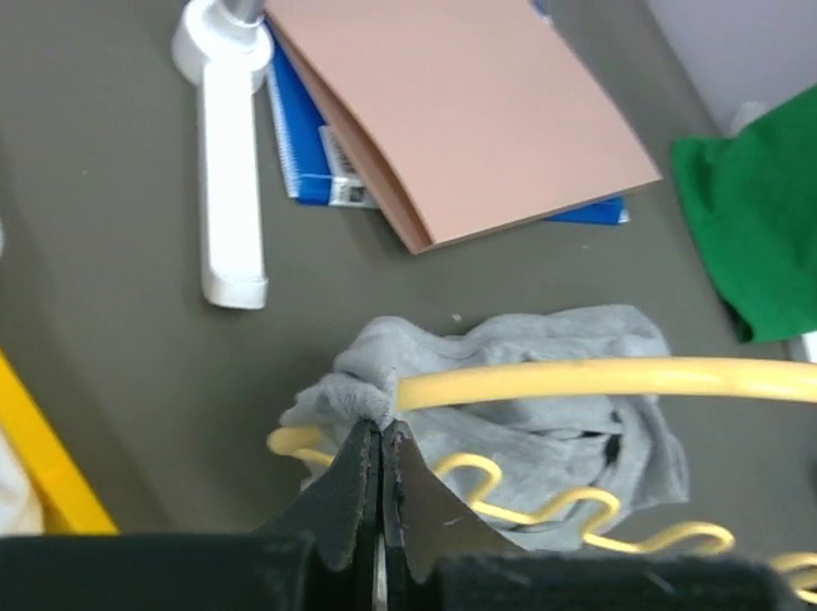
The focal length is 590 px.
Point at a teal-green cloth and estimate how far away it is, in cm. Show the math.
Pixel: (765, 193)
Edge pixels: (760, 119), (760, 340)
Apparent size = 340 - 119 = 221 px
True size ≈ 21.8 cm
Depth = focal length * true size / apparent size = 590 * 21.8 / 221 = 58.2 cm
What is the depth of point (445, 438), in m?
0.28
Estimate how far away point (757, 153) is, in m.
0.57
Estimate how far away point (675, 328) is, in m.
0.52
